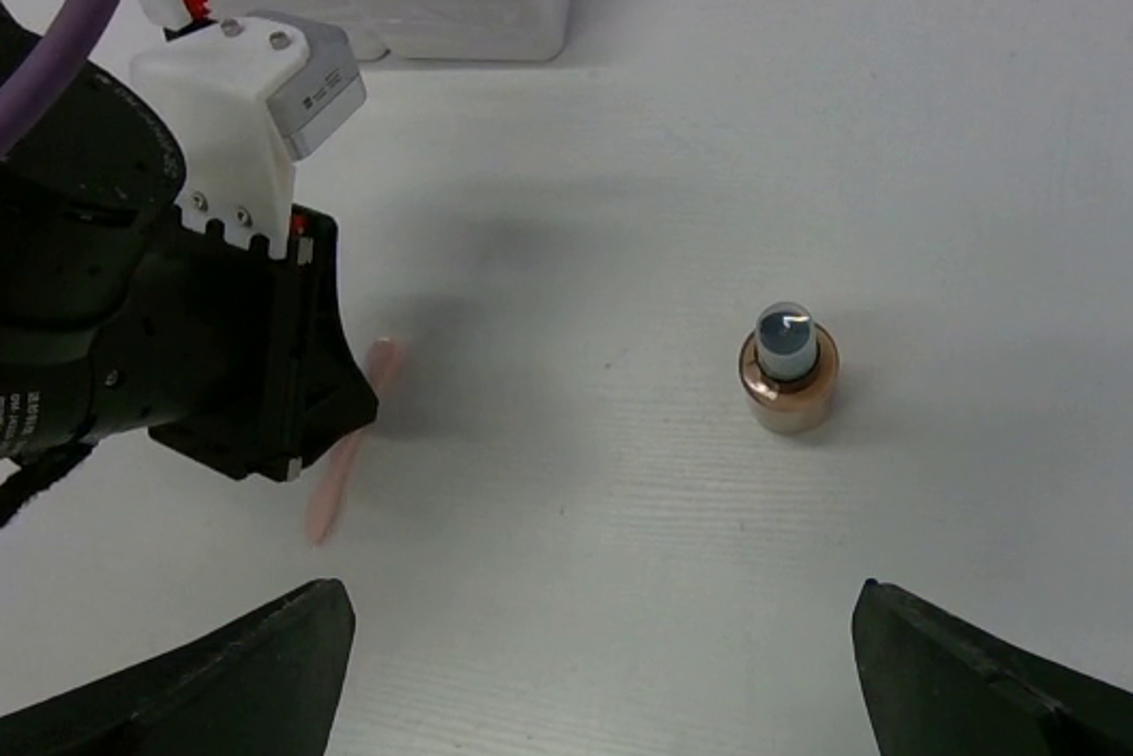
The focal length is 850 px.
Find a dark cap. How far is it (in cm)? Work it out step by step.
Position in the image: (789, 373)
Opposite edges: (752, 342), (817, 342)
Span in the image = 817 - 752 = 65 px
True span ≈ 2.0 cm
Distance = focal length × true span / span in the image = 850 × 2.0 / 65 = 26.2 cm
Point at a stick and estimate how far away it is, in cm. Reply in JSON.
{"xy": [330, 497], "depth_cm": 40.5}
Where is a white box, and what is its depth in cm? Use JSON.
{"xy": [410, 16], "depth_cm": 38.1}
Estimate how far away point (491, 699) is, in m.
0.38
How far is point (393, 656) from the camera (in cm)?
38.9
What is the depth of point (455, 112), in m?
0.41
